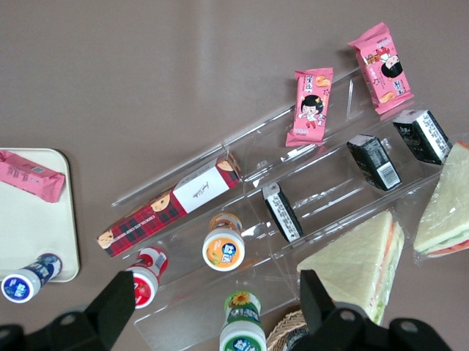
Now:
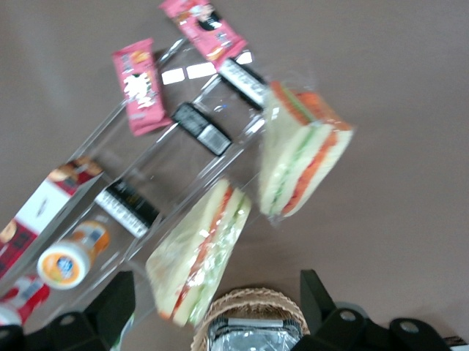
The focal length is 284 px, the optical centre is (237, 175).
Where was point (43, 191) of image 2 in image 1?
[206, 177]
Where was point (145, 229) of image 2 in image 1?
[298, 236]
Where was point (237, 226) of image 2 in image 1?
[398, 255]
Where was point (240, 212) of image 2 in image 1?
[399, 244]
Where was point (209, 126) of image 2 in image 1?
[388, 163]
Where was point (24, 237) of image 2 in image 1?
[173, 212]
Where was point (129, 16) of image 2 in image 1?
[305, 40]
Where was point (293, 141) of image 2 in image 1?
out of view
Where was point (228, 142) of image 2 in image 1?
[398, 181]
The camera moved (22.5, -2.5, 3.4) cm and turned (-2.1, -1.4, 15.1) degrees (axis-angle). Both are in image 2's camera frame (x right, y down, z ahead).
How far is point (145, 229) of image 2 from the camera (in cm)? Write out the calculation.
In image 1: (298, 236)
Lens distortion: small
Corrected for the turn = (298, 236) rotated by (2.1, 1.4, -15.1) degrees = (317, 207)
Parallax in x = 317 − 145 = 172 px
Pixels from centre = 317 − 237 = 80 px
Depth = (focal length × move right − pixels from centre × move ahead) ÷ parallax = (284 × 22.5 − 80 × 3.4) ÷ 172 = (6390 − 272) ÷ 172 = 6118 ÷ 172 = 35.6 cm
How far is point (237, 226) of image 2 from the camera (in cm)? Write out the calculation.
In image 1: (398, 255)
Lens distortion: small
Corrected for the turn = (398, 255) rotated by (2.1, 1.4, -15.1) degrees = (420, 199)
Parallax in x = 420 − 237 = 183 px
Pixels from centre = 420 − 237 = 183 px
Depth = (focal length × move right − pixels from centre × move ahead) ÷ parallax = (284 × 22.5 − 183 × 3.4) ÷ 183 = (6390 − 622.2) ÷ 183 = 5767.8 ÷ 183 = 31.5 cm
